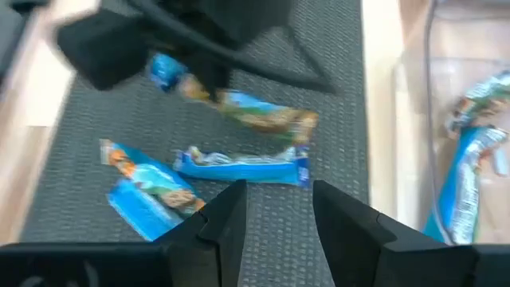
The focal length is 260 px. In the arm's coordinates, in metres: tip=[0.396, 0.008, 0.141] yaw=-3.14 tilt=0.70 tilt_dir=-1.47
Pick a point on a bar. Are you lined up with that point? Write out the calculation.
Bar: at (255, 112)
Where the gripper would land, going straight down: (279, 216)
Error right in the image ≈ -0.020 m
Error up in the image ≈ 0.089 m
Image right, in the arm's axes = (cos(yaw), sin(yaw)) = (cos(-3.14), sin(-3.14)) = (-1.000, -0.002)
Image up, in the arm's axes = (-sin(yaw), cos(yaw)) = (0.002, -1.000)
Move = error right * image right + error up * image up = -0.020 * (-1.000, -0.002) + 0.089 * (0.002, -1.000) = (0.020, -0.089) m
New position = tip + move = (0.396, 0.008) + (0.020, -0.089) = (0.416, -0.081) m
Distance to move = sqrt(0.020^2 + (-0.089)^2) = 0.091 m
Lined up (within 0.02 m)? 0.091 >= 0.02, so no
